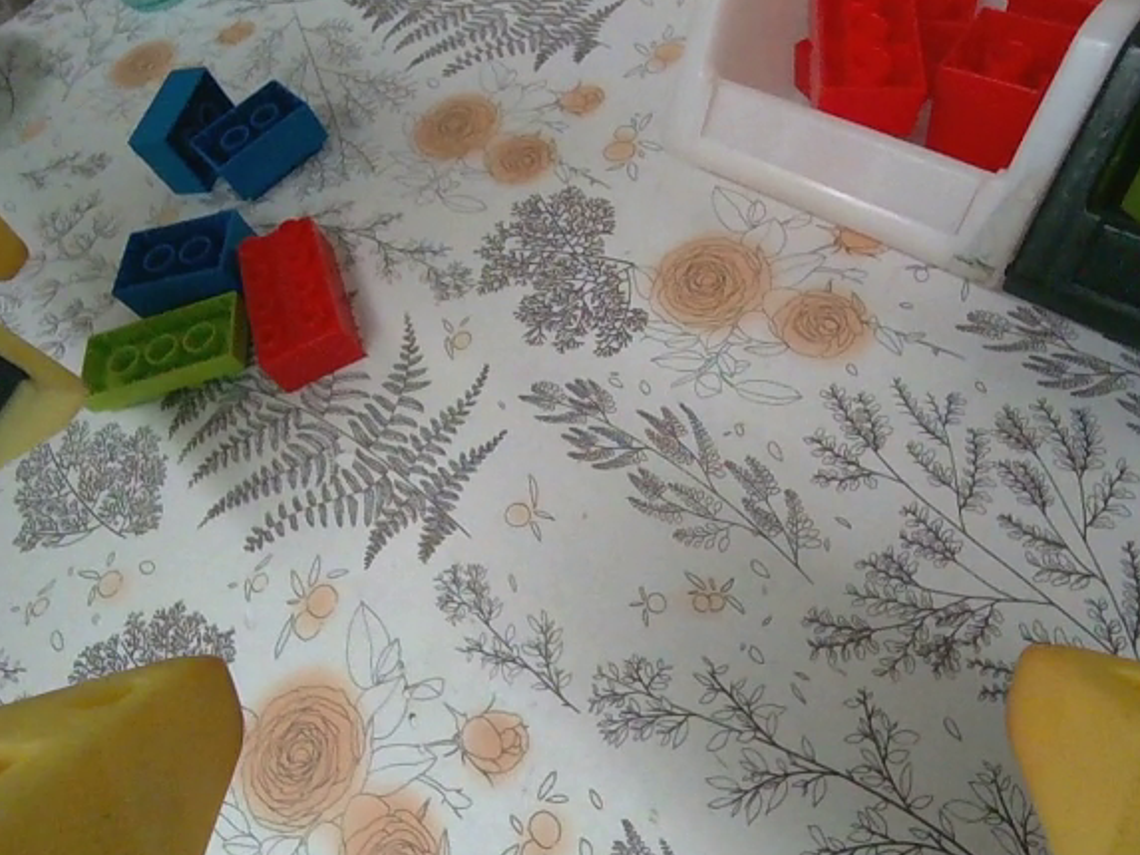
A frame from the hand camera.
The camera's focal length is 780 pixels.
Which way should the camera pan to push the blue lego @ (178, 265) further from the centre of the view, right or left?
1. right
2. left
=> 1. right
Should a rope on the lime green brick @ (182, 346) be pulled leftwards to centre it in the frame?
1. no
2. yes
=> 1. no
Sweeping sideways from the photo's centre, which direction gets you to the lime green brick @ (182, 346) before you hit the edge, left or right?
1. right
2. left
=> 2. left
